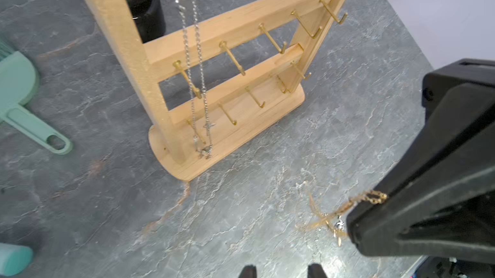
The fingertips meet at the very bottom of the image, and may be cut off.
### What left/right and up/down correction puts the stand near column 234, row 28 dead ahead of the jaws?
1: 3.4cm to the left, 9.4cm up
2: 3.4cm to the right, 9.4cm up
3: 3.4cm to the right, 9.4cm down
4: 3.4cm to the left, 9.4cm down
1

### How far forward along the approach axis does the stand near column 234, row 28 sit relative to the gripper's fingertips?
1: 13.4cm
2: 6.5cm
1

